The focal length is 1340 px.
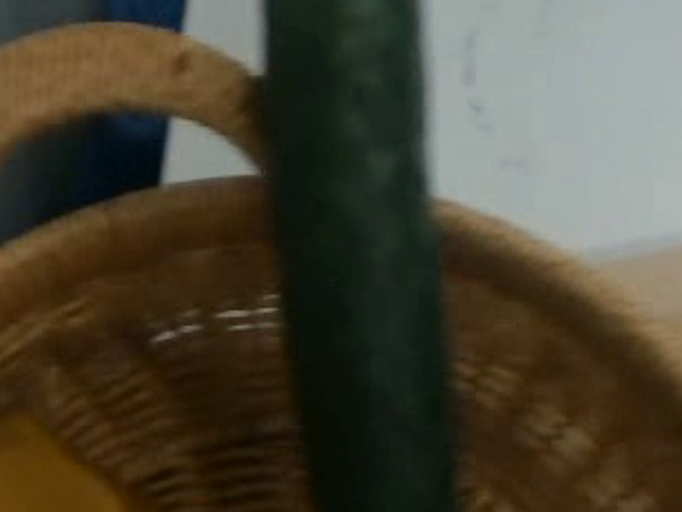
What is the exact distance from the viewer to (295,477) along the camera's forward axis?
0.380 m

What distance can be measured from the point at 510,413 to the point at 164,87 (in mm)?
126

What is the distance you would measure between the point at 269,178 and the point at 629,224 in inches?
6.28

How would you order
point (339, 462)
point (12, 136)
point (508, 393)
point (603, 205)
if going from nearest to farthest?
point (339, 462), point (12, 136), point (508, 393), point (603, 205)

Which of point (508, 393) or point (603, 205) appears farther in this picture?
point (603, 205)

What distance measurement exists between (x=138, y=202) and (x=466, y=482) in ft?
0.392

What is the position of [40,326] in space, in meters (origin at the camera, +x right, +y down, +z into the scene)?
(-0.081, 0.019, 0.359)

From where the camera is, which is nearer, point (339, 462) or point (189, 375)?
point (339, 462)

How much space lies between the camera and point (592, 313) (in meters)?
0.316

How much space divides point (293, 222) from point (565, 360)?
0.270ft

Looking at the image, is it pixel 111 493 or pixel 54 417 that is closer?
pixel 111 493

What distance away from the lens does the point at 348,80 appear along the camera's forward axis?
0.288 metres

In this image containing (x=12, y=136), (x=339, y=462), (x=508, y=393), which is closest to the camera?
(x=339, y=462)

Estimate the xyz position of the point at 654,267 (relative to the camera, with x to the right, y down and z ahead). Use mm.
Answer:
(91, 3, 398)

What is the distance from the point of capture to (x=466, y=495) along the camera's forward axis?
372 millimetres

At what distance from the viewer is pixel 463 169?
17.47 inches

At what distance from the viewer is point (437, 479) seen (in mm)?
284

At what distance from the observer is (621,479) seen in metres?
0.334

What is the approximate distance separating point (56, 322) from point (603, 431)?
147 millimetres

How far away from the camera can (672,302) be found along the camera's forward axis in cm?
39.2

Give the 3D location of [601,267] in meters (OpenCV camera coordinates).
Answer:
(0.076, 0.003, 0.401)

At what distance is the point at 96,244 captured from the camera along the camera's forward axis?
34.6cm
